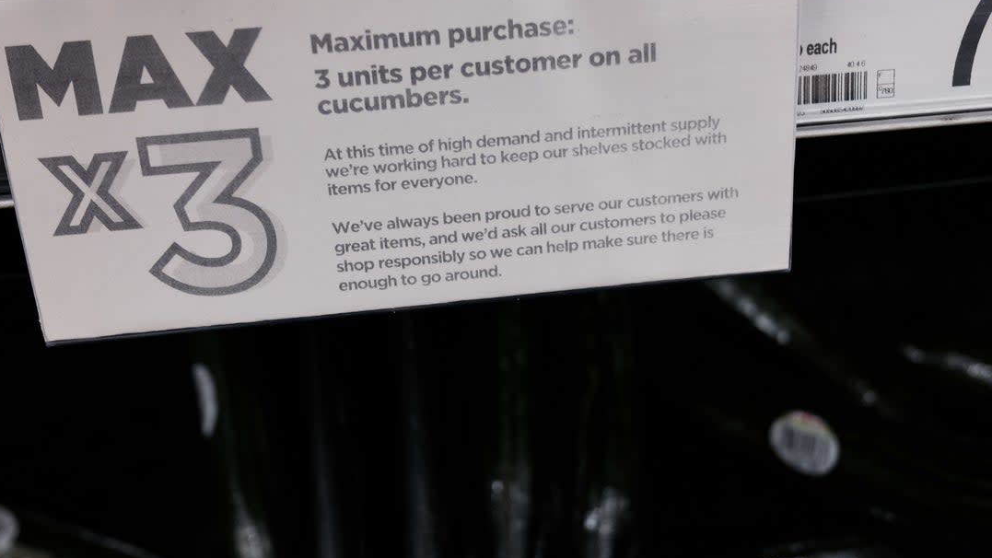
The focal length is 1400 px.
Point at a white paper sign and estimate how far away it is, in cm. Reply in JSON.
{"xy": [395, 131], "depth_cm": 34.1}
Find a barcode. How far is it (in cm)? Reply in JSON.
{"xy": [833, 87], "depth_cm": 35.8}
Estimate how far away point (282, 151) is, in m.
0.341
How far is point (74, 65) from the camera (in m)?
0.332
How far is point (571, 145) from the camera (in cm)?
34.7
